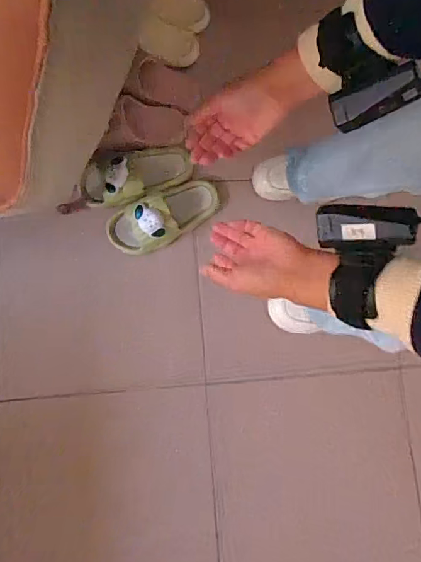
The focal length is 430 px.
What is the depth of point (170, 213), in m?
0.824
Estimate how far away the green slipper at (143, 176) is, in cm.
86.4
